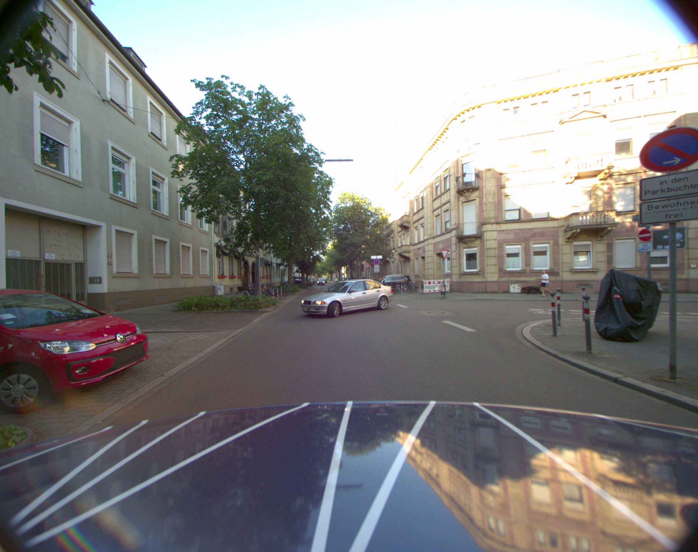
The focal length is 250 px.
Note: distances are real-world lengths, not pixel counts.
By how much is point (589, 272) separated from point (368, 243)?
747 inches

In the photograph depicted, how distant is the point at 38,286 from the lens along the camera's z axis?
8.48 m

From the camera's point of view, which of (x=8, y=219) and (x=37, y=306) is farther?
(x=8, y=219)

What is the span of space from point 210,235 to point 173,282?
6.28m

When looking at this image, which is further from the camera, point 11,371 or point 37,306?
point 37,306

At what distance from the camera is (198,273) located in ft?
58.8

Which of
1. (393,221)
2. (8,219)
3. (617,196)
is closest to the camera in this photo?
(8,219)

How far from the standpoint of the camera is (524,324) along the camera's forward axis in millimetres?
8040

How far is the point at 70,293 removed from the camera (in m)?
10.2

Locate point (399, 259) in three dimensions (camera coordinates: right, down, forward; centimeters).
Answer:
(700, -273, 3470)

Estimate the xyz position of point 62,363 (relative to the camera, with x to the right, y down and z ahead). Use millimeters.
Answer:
(-3640, 1063, 3095)

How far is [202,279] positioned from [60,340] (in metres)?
16.9

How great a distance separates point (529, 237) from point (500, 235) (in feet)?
5.91

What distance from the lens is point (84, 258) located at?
10.1 m

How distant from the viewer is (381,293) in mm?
10955

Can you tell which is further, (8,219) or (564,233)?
(564,233)

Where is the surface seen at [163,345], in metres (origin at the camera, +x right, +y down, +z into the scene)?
(-4.91, 1.75, 6.45)

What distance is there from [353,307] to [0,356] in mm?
8066

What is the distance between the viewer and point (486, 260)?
17.9 metres

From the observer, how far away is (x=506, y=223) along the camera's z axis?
57.1 feet

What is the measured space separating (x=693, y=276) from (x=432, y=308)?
1682 centimetres

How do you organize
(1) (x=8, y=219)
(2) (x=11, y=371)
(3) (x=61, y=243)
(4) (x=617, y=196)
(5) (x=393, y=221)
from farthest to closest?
(5) (x=393, y=221) → (4) (x=617, y=196) → (3) (x=61, y=243) → (1) (x=8, y=219) → (2) (x=11, y=371)

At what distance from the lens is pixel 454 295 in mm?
18464
